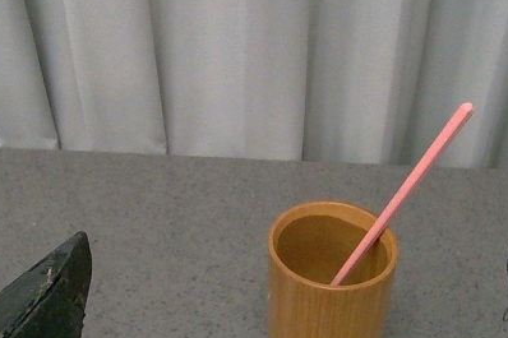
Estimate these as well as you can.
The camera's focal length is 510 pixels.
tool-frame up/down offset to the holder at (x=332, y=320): 0.182 m down
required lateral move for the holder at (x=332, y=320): Right
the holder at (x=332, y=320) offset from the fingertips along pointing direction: 0.132 m
